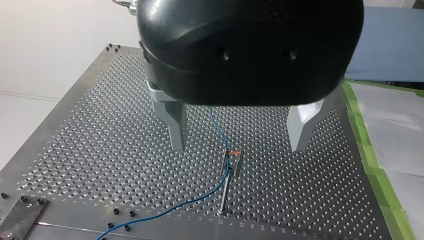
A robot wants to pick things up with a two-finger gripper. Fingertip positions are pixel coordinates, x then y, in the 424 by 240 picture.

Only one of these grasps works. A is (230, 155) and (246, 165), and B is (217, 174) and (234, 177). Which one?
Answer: B

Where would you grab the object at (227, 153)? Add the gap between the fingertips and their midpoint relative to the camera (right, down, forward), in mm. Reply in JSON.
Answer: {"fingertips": [[219, 175], [233, 177]], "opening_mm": 28, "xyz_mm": [21, 93, 601]}

